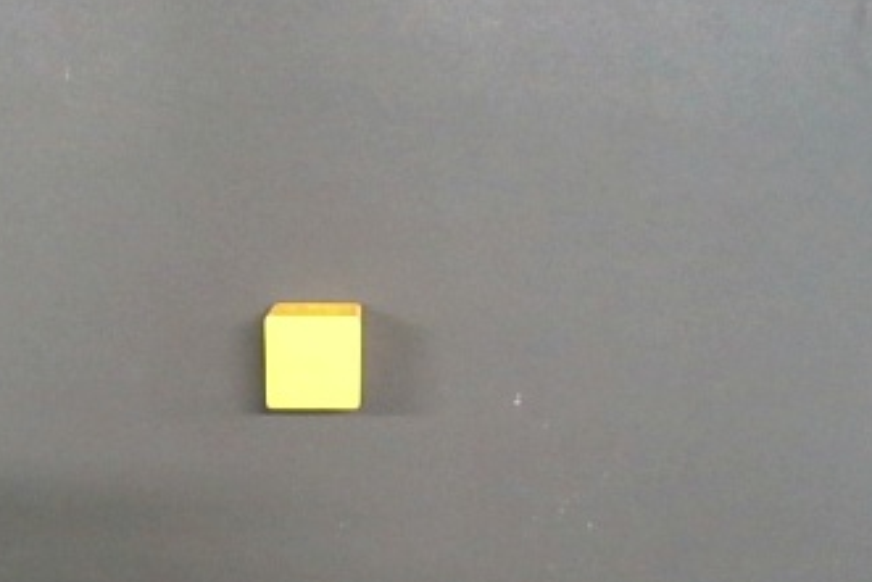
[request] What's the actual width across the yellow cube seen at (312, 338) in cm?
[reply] Best guess: 4.8 centimeters.
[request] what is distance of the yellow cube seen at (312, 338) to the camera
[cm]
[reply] I'd estimate 53.3 centimeters.
